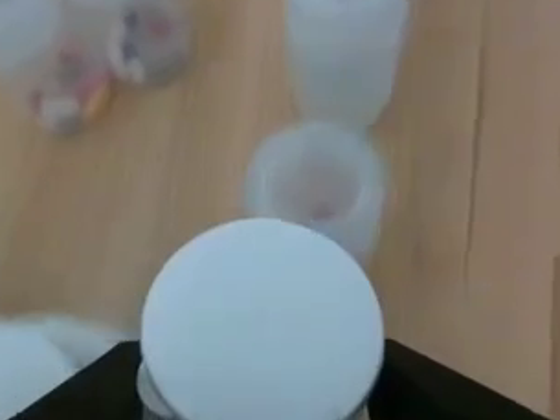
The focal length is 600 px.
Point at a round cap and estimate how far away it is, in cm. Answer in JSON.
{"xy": [259, 329], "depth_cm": 10.0}
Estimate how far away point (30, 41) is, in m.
0.18
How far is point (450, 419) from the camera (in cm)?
7.6
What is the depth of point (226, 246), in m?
0.10
